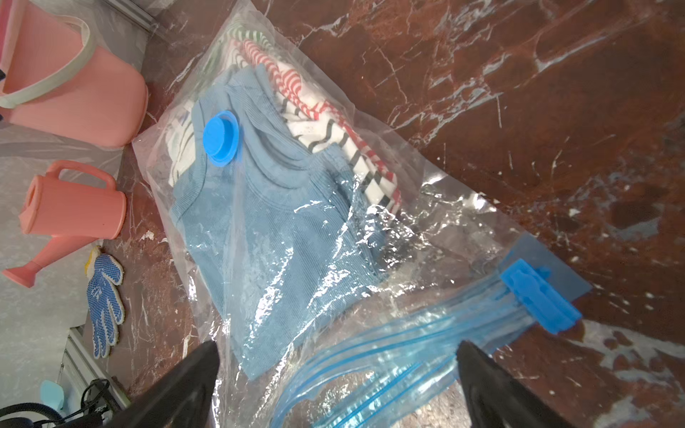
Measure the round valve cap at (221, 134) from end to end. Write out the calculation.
True span ≈ 5.6 cm
Edges: (220, 110), (223, 167)
Span in pixels = √((223 − 220)² + (167 − 110)²) = 57 px
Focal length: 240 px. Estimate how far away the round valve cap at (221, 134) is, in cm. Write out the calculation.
Depth = focal length × true span ÷ span in pixels = 240 × 5.6 ÷ 57 = 23.6 cm
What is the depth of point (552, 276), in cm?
13.8
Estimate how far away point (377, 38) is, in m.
0.226
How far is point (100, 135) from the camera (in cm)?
47.1
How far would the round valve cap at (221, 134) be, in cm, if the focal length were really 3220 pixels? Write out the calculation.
Depth = focal length × true span ÷ span in pixels = 3220 × 5.6 ÷ 57 = 316.4 cm
